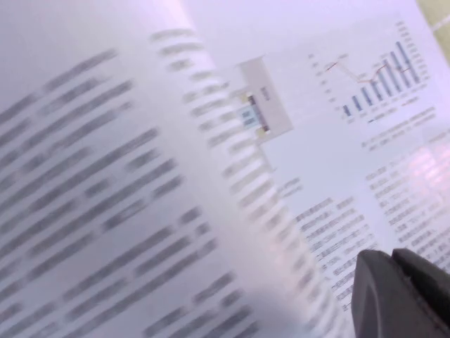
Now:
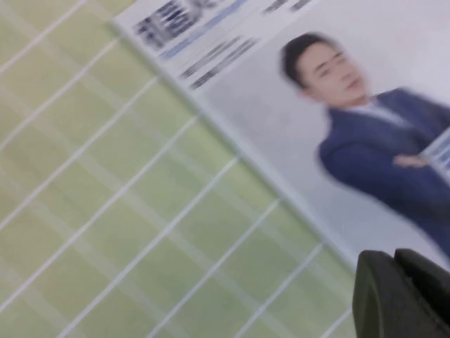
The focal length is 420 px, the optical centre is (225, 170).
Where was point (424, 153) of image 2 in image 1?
hidden
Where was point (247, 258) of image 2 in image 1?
out of view
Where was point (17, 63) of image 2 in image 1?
out of view
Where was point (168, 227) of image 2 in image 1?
out of view
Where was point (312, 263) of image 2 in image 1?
out of view
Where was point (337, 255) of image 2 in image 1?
out of view
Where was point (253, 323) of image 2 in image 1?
out of view
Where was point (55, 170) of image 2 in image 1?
out of view
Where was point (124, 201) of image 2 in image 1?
out of view
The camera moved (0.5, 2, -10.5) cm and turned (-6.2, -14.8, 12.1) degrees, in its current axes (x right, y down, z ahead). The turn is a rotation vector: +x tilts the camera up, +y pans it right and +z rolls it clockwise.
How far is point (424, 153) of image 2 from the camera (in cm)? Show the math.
Match in image 1: hidden, so can't triangulate
Depth by eye ≈ 30.0 cm
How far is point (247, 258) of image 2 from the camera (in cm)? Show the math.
Match in image 1: out of view, so can't triangulate
Depth by eye ≈ 28.0 cm
